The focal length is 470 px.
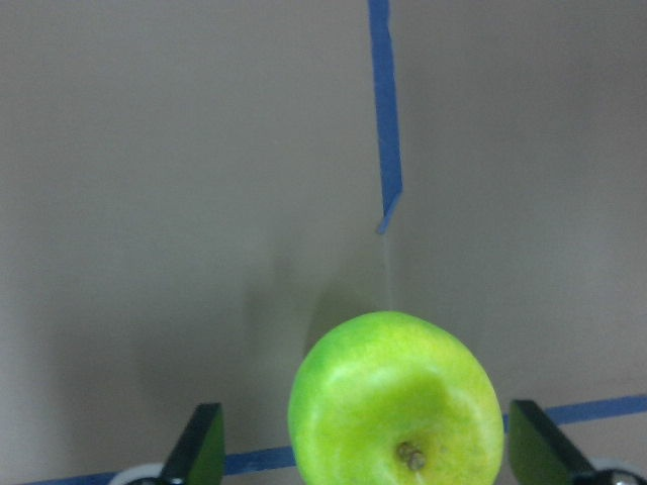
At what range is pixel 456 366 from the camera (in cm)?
15.9

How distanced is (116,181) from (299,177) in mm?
79

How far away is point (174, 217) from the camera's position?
0.206m

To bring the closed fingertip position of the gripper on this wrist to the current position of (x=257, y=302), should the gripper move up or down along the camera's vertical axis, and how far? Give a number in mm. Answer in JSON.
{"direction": "up", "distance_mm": 31}

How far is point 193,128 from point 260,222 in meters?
0.050

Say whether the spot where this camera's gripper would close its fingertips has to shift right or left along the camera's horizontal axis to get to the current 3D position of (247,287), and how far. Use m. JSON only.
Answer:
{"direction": "left", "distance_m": 0.048}

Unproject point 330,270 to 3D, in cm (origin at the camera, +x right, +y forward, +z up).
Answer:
(0.2, 21.3, -1.2)

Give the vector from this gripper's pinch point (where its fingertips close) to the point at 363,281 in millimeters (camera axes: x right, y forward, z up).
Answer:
(5, 54, 40)

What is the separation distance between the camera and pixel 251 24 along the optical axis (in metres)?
0.203

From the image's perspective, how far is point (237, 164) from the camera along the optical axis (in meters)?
0.207

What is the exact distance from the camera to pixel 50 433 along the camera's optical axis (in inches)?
8.18

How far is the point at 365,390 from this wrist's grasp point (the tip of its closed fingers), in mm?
13

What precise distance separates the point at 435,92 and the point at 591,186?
87mm

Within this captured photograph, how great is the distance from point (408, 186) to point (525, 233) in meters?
0.060

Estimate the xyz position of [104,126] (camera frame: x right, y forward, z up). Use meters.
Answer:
(-0.095, 0.200, 0.050)

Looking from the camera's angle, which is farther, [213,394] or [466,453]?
[213,394]

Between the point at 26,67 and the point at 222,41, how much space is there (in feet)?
0.268

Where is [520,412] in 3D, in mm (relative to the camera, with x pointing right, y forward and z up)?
(56, 135, -48)

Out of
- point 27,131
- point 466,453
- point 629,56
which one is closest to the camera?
point 466,453

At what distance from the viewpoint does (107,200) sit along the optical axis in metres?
0.202

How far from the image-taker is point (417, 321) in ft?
0.561

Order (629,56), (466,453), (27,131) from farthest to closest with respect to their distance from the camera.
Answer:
1. (629,56)
2. (27,131)
3. (466,453)

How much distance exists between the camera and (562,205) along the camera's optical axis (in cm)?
22.0

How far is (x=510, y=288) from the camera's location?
22.1 cm

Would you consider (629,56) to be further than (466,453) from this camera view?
Yes

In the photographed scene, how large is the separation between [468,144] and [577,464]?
143 millimetres
